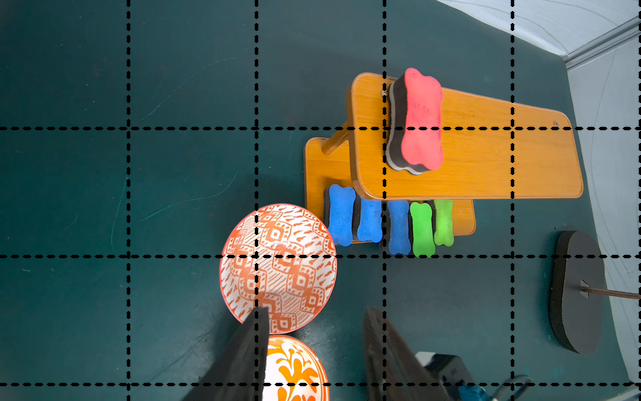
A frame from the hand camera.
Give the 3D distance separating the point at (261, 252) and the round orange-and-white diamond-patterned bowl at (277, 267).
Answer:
1.0 inches
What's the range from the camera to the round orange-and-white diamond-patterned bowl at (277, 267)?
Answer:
10.3 inches
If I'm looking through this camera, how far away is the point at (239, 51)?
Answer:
11.8 inches
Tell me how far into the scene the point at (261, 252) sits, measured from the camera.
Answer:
10.1 inches
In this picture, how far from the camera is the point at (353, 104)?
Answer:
6.8 inches
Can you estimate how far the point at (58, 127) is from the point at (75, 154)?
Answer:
1.2 inches
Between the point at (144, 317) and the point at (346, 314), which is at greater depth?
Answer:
the point at (346, 314)
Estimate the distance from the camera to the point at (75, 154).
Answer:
9.0 inches
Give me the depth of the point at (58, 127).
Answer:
8.9 inches
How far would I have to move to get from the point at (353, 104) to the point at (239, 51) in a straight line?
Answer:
8.4 inches
